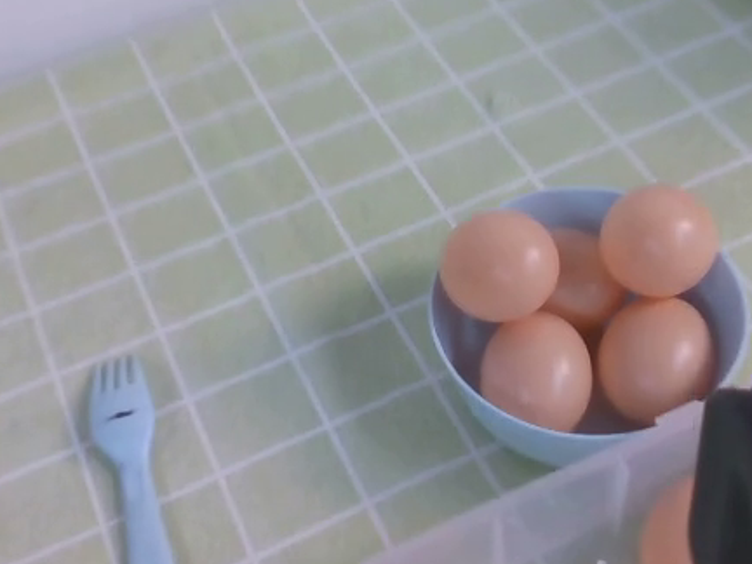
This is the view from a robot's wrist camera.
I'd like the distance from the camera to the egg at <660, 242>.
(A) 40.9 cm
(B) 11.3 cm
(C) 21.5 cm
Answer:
(A) 40.9 cm
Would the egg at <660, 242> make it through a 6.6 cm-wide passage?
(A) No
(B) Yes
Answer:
(B) Yes
